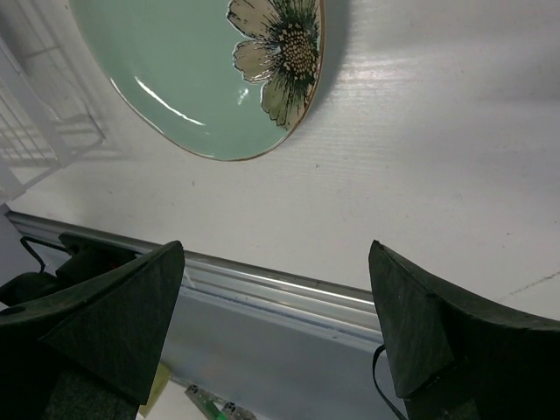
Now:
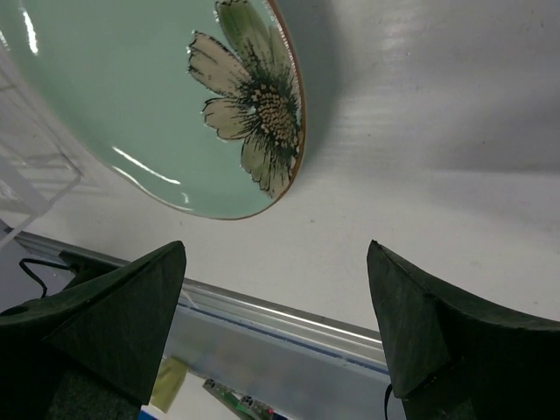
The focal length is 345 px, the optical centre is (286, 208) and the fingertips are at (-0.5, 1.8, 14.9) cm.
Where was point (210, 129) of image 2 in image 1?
[237, 72]
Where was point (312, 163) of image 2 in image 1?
[324, 101]
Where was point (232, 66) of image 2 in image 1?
[265, 9]
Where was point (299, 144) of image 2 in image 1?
[316, 70]
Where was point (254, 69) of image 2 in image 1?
[284, 10]
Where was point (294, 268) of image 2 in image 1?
[295, 222]
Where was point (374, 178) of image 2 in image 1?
[376, 114]
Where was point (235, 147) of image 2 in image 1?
[258, 88]
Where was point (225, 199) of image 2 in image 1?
[243, 141]
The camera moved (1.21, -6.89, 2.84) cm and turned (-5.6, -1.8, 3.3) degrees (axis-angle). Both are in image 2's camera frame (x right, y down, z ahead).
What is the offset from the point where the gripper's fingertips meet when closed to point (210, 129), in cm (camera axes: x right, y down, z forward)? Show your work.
Same point in image 1: (237, 72)
Lens distortion: small
Without the rotation = (237, 72) rotated by (5.6, 1.8, -3.3) degrees = (237, 35)
Disparity in y = 35 − 129 = -94 px
Pixels from centre = 35 − 208 = -173 px
Depth = (focal length × move down − pixels from centre × move ahead) / disparity = (345 × (-6.89) − (-173) × 2.84) / (-94) = (-2377.05 − (-491.32)) / (-94) = -1885.73 / (-94) = 20.1 cm
Right of the camera = (x − centre x) × depth / focal length = (210 − 286) × 20.1 / 345 = -4.4 cm
Down from the camera = (y − centre y) × depth / focal length = (129 − 208) × 20.1 / 345 = -4.6 cm
From the fingertips = (right, down, depth) − fingertips = (-4.4, -4.6, 20.1) − (-0.5, 1.8, 14.9) = (-3.9, -6.4, 5.2) cm
Between the fingers? no
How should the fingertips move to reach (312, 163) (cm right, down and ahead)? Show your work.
Same point in image 1: (324, 101)
Lens distortion: small
Without the rotation = (324, 101) rotated by (5.6, 1.8, -3.3) degrees = (329, 60)
Disparity in y = 60 − 163 = -103 px
Pixels from centre = 60 − 208 = -148 px
Depth = (focal length × move down − pixels from centre × move ahead) / disparity = (345 × (-6.89) − (-148) × 2.84) / (-103) = (-2377.05 − (-420.32)) / (-103) = -1956.73 / (-103) = 19.0 cm
Right of the camera = (x − centre x) × depth / focal length = (312 − 286) × 19.0 / 345 = 1.4 cm
Down from the camera = (y − centre y) × depth / focal length = (163 − 208) × 19.0 / 345 = -2.5 cm
From the fingertips = (right, down, depth) − fingertips = (1.4, -2.5, 19.0) − (-0.5, 1.8, 14.9) = (1.9, -4.3, 4.1) cm
Between the fingers? no
